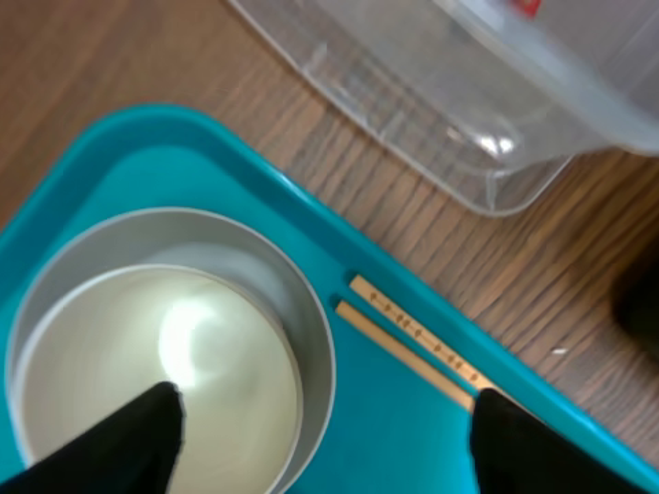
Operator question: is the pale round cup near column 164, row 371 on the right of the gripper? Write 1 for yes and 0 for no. 0
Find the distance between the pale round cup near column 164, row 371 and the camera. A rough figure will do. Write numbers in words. Twenty-one centimetres.
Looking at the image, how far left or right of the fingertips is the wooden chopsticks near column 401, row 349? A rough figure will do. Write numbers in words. Right by three centimetres.
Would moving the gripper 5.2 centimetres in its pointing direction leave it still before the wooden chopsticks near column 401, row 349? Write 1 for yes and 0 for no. 1
